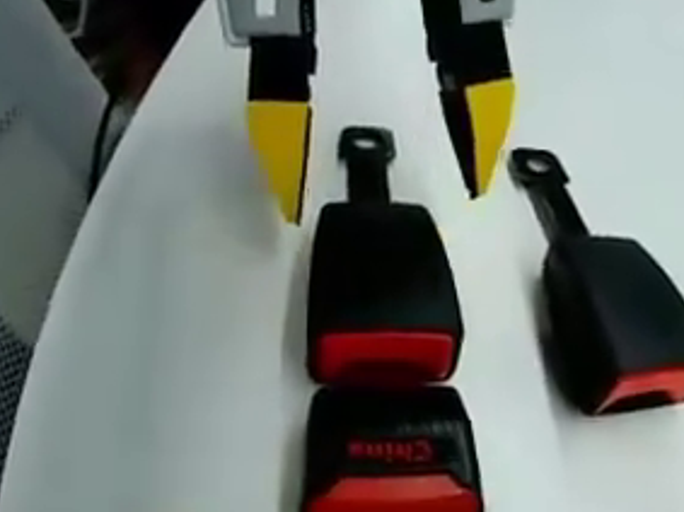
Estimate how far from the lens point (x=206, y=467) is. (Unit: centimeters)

approx. 15.9 centimeters

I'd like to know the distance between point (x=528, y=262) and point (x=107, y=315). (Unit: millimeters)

approx. 187 millimeters

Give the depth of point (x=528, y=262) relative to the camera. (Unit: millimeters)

approx. 225 millimeters

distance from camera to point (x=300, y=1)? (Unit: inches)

approx. 6.3 inches

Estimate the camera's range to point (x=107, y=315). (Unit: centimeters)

approx. 20.0 centimeters

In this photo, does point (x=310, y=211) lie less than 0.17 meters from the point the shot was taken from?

no

